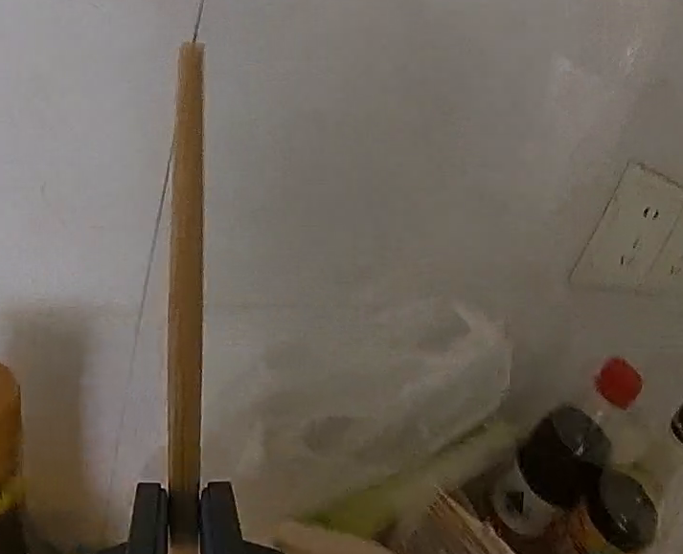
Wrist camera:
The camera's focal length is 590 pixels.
Report the depth difference of the spot at pixel (263, 190) with respect to the spot at pixel (215, 34).
Answer:
Around 4.0 cm
Length of the straight line joining the spot at pixel (424, 99) and the spot at pixel (397, 457)?
Answer:
Around 15.6 cm
Does the gap between the lens and the spot at pixel (397, 457) exceed 12 cm? Write 1 for yes and 0 for no.
Answer:
1
What is the depth value of the spot at pixel (40, 469)?
Answer:
Around 22.8 cm
What distance is the spot at pixel (161, 277) from the camera at?
Answer:
Around 20.5 cm
Which of the two, the spot at pixel (424, 99) or the spot at pixel (566, 270), is further from the camera?
Answer:
The spot at pixel (566, 270)
